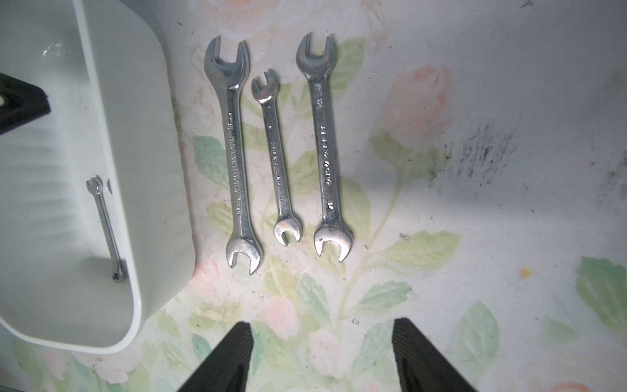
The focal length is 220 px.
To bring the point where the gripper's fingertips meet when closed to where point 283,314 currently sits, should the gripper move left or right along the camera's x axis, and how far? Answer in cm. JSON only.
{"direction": "left", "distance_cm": 2.8}

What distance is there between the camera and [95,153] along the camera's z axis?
20.9 centimetres

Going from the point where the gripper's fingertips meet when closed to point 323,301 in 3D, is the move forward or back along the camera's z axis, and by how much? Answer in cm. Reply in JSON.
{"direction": "forward", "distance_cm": 9.0}

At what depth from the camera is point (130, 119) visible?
0.13 metres

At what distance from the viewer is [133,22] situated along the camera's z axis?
0.14 metres

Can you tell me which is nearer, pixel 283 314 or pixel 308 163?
pixel 308 163

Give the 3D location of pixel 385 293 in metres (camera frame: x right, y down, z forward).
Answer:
(0.056, 0.068, 0.173)

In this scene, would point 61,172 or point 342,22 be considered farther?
point 61,172

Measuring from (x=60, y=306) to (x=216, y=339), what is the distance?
0.442 ft

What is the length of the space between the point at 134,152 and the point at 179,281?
96 millimetres

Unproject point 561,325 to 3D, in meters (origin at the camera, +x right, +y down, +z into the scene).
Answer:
(0.169, 0.080, 0.150)

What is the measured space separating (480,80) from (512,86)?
0.060ft

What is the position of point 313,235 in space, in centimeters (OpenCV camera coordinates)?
(0.0, 2.6, 17.8)

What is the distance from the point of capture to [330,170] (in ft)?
0.54

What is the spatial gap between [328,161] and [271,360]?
18.0 centimetres

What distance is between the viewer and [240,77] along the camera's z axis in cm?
16.8

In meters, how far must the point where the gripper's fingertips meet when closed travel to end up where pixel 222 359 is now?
0.04

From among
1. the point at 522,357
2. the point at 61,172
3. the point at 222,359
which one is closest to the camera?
the point at 222,359

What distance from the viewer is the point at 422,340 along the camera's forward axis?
7.9 cm

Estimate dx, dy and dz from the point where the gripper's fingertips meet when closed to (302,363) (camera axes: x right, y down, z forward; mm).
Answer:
(-11, 88, 105)

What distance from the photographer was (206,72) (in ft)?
0.57

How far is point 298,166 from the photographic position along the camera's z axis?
172 mm

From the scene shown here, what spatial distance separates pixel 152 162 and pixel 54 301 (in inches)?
6.64

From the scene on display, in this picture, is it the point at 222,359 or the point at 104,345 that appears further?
the point at 104,345

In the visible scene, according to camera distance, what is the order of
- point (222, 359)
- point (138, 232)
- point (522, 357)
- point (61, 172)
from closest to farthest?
point (222, 359) → point (138, 232) → point (522, 357) → point (61, 172)

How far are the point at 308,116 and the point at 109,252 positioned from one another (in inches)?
9.45

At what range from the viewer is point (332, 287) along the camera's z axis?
182 millimetres
